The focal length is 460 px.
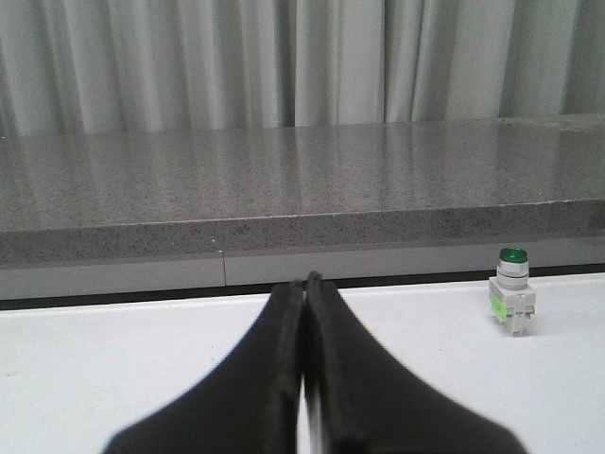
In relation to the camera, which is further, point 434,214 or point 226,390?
point 434,214

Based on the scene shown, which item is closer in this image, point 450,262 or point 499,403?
point 499,403

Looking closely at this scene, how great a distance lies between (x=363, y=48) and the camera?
1080 millimetres

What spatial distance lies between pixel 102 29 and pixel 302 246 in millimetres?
844

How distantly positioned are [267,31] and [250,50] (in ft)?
0.22

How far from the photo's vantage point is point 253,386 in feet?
0.24

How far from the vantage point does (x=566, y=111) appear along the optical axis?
121.0 cm

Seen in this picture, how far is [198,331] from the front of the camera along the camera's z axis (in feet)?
1.56

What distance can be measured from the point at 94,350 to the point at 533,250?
19.40 inches

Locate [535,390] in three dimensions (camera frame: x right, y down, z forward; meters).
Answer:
(0.188, 0.149, 0.379)

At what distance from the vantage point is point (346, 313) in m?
0.10

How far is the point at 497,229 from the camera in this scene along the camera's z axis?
529 millimetres

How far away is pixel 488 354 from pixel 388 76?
83.2cm

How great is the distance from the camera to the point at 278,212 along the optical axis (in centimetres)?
52.7

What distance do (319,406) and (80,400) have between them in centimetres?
37.6

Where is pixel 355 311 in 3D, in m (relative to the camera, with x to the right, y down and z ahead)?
(0.057, 0.114, 0.500)

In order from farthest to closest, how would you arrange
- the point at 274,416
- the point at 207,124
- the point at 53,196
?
the point at 207,124 → the point at 53,196 → the point at 274,416

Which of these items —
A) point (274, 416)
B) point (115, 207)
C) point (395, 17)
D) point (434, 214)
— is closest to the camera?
point (274, 416)

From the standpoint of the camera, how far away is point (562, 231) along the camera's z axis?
53.6 cm

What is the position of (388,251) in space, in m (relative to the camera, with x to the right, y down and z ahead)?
(0.100, 0.053, 0.541)

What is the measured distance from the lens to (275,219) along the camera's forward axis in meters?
0.51

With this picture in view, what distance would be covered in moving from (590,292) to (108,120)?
3.422ft

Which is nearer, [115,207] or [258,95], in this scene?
[115,207]
